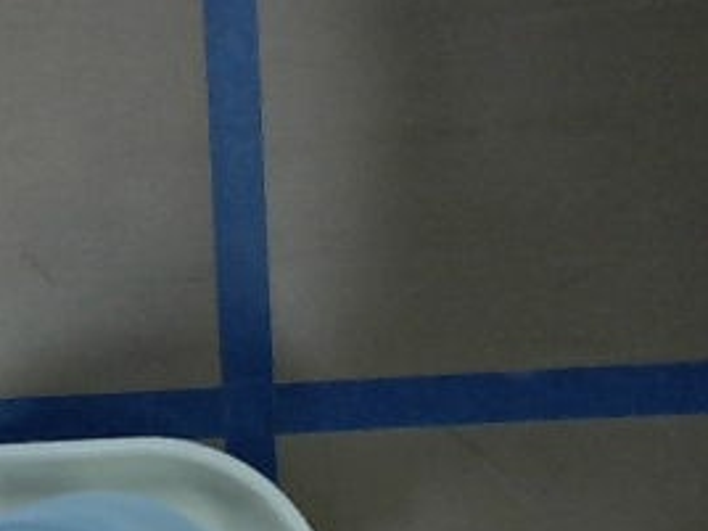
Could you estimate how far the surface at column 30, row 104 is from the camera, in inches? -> 9.0
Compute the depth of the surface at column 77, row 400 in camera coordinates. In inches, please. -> 9.2
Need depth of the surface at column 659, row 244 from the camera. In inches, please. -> 9.4
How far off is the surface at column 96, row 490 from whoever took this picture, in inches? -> 9.1
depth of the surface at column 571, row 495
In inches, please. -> 9.5
